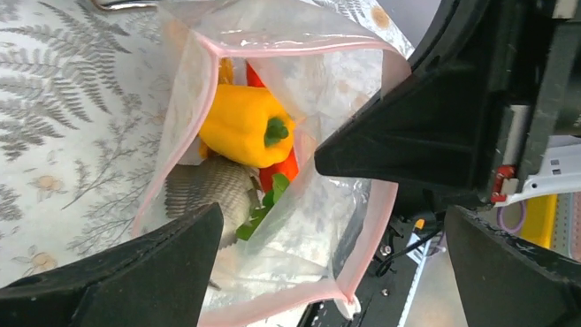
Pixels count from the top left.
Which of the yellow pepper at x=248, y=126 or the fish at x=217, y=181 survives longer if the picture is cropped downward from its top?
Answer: the fish
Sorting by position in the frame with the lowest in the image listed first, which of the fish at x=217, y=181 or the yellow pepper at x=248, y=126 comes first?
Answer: the fish
